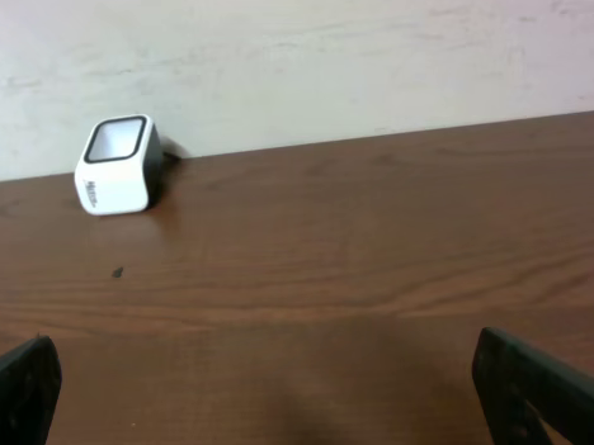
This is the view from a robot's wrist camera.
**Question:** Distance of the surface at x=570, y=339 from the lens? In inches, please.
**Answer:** 11.3 in

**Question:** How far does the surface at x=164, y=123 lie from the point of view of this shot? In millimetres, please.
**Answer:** 588 mm

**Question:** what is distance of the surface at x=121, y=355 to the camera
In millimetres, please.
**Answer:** 307 mm

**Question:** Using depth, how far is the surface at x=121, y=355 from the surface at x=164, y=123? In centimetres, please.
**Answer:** 38.0 cm

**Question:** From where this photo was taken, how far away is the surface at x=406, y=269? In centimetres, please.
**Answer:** 36.0 cm

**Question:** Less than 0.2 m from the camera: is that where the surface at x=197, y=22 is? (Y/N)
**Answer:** N

